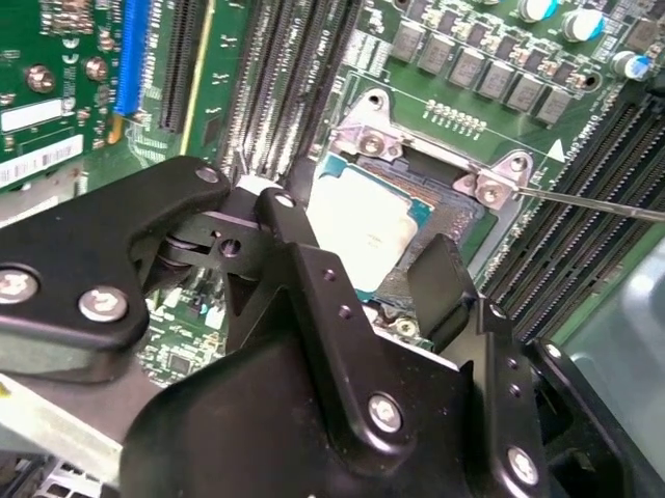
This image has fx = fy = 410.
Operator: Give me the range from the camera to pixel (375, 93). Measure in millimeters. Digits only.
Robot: 143
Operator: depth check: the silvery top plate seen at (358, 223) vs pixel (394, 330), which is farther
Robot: pixel (394, 330)
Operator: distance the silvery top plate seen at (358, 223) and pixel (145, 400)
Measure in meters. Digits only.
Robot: 0.109
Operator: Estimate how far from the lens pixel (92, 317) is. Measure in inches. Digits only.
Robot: 2.4
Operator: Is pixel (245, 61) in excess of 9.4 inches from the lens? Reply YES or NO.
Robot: NO.
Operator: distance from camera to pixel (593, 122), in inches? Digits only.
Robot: 5.4
